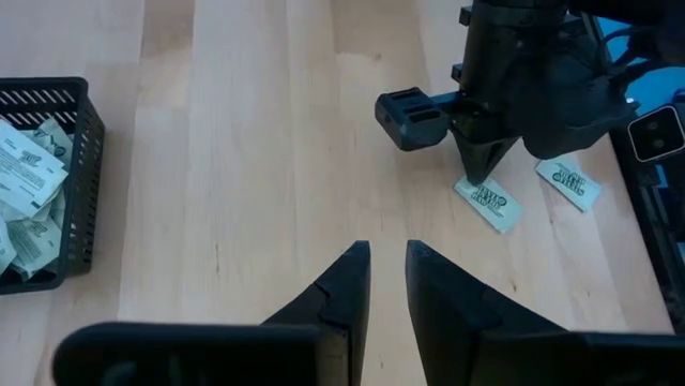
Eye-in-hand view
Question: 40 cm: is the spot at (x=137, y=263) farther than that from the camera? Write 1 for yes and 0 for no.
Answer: 0

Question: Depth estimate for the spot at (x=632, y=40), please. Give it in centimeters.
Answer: About 17.5 cm.

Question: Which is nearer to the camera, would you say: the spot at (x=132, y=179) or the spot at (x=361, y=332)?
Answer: The spot at (x=361, y=332).

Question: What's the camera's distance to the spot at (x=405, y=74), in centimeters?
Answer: About 35.2 cm.

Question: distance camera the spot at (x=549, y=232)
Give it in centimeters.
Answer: About 31.9 cm.

